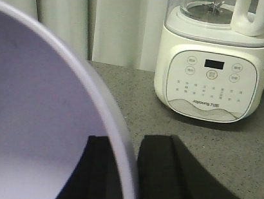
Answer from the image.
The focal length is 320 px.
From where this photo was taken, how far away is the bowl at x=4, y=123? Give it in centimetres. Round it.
16 centimetres
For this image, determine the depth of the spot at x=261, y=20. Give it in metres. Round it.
0.51 metres
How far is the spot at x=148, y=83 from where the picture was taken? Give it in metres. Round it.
0.72 metres
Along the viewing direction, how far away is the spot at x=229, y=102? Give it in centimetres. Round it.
55 centimetres
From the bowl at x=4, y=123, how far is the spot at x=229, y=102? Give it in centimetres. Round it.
46 centimetres
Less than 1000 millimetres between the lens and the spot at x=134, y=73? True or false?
true
